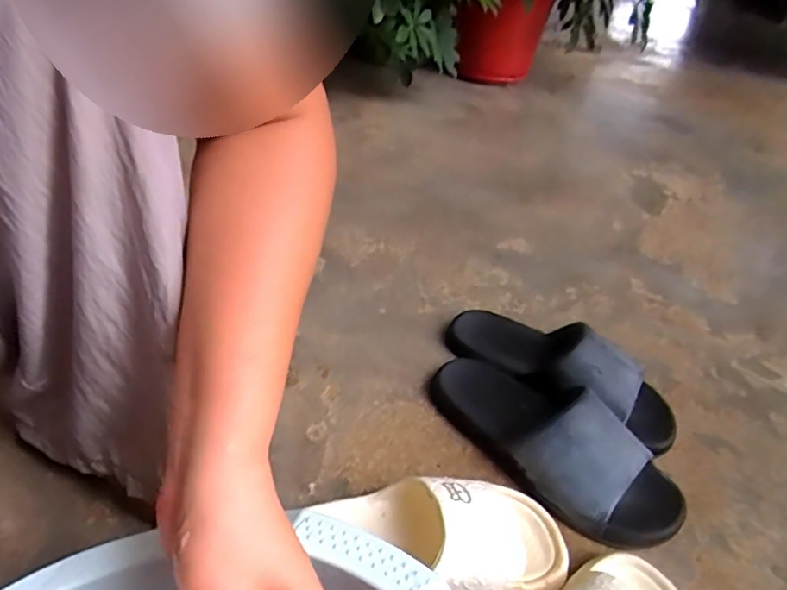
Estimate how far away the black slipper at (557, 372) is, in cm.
63.2
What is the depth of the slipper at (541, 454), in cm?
54.8
